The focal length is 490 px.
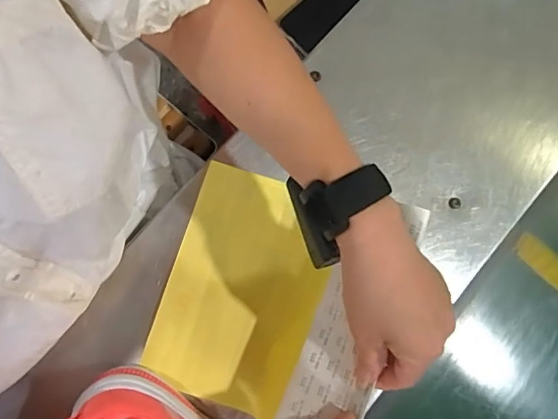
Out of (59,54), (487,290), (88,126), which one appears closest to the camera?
(59,54)

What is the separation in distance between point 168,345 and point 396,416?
0.769 feet

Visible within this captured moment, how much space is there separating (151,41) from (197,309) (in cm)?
23.8

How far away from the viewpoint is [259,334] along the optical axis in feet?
1.461

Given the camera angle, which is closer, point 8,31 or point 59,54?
point 8,31

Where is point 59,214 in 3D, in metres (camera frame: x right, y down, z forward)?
(-0.122, 0.003, 0.267)

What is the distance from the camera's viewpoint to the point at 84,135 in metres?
0.262

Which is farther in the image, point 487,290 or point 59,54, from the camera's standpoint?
point 487,290

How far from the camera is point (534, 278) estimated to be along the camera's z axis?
0.509 m

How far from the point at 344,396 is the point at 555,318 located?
0.275 m

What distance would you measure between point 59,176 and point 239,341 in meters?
0.245

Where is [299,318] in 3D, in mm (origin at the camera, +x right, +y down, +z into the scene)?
(19, 99, 442)

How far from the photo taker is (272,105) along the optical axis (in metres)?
0.301

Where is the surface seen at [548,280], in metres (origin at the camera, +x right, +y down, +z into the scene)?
(0.279, 0.073, 0.511)

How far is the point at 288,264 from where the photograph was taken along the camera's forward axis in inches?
17.68

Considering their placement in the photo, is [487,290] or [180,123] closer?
[487,290]

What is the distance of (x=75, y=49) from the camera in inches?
9.48

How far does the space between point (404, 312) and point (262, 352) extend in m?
0.182

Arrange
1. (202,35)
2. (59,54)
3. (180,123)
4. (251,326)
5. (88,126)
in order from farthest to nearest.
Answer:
(180,123) → (251,326) → (202,35) → (88,126) → (59,54)

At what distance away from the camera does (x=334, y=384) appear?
0.374 meters

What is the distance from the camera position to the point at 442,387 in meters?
0.491

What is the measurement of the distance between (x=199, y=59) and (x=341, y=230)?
0.472 ft

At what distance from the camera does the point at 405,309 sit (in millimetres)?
299
